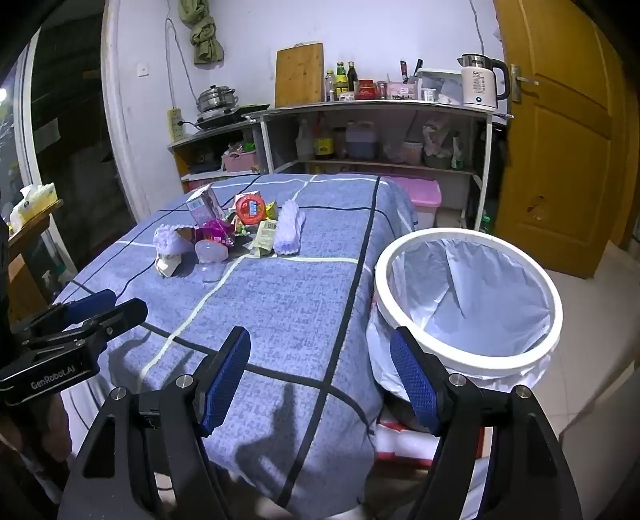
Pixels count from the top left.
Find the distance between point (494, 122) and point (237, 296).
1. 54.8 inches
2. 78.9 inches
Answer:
1.
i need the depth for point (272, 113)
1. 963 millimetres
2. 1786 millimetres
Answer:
1.
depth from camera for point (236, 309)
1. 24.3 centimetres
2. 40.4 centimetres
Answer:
1.
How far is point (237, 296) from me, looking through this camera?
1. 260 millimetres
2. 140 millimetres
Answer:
1.
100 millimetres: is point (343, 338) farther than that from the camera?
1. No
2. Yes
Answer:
2.
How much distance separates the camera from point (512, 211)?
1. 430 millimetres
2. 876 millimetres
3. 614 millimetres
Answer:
2.
